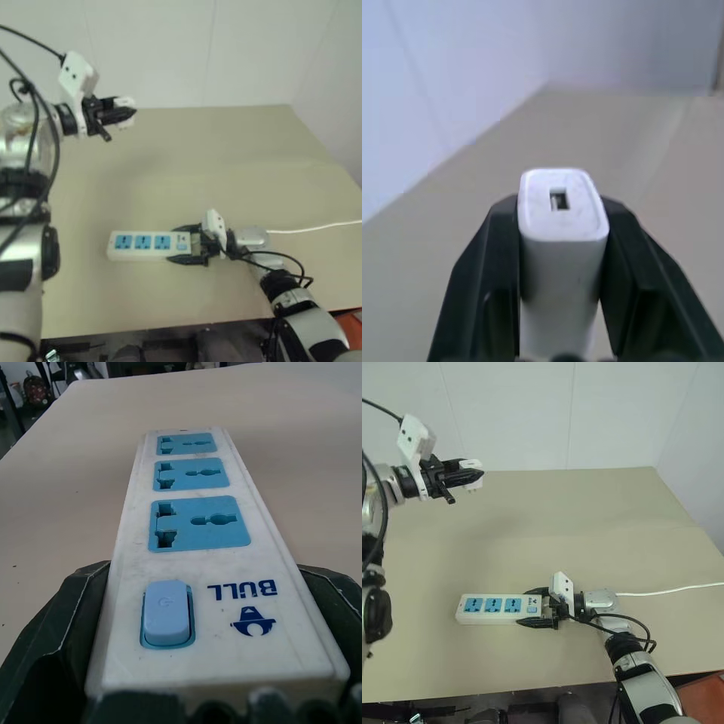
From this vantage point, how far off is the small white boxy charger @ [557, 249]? The distance from the camera to the small white boxy charger @ [557, 249] is 6.9 cm.
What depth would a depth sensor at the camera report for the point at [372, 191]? The point at [372, 191] appears at a camera distance of 49.8 cm.
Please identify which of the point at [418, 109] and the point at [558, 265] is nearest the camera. The point at [418, 109] and the point at [558, 265] differ in depth, and the closer of them is the point at [558, 265].
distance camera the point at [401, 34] Relative to the camera, the point at [401, 34] sits at a depth of 49.1 cm.
